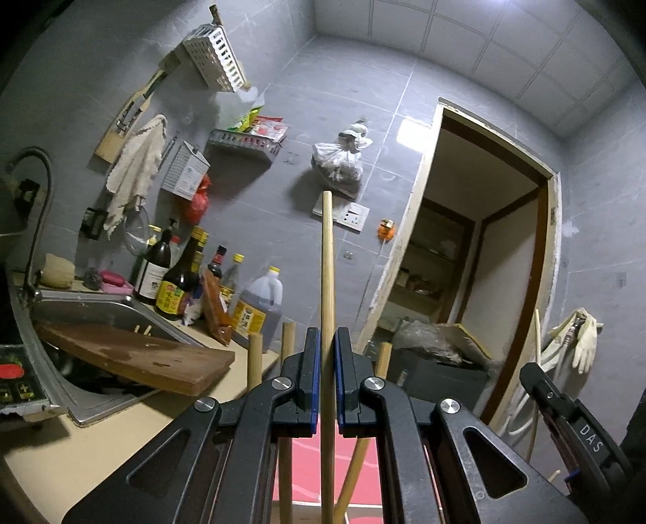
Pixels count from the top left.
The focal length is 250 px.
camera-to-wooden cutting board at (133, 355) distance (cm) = 27
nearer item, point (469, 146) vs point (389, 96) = point (389, 96)
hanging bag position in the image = (339, 161)
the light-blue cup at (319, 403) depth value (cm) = Not in this picture.
